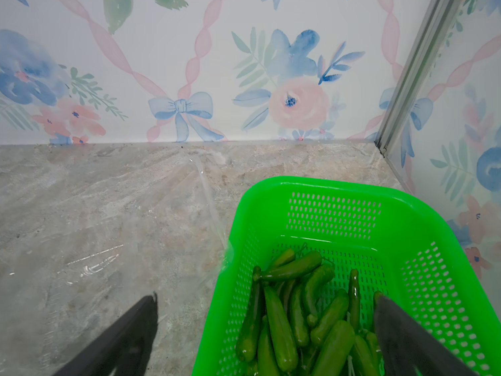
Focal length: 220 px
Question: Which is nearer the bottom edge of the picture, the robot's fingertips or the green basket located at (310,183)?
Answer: The robot's fingertips.

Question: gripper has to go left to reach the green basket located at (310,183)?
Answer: No.

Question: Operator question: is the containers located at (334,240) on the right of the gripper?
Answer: Yes.

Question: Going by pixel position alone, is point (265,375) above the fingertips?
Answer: No.

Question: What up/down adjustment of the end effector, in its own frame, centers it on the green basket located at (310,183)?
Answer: 6.4 centimeters down.

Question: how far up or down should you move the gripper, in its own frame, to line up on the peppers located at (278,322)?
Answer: 14.0 centimeters down.

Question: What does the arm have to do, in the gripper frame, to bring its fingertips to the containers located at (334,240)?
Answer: 10.0 centimeters right / 16.0 centimeters down / 22.7 centimeters forward.

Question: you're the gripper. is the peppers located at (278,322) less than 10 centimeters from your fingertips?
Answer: No.

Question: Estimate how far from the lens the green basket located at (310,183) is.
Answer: 33.2 centimeters.

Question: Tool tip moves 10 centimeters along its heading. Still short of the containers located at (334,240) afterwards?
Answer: Yes.

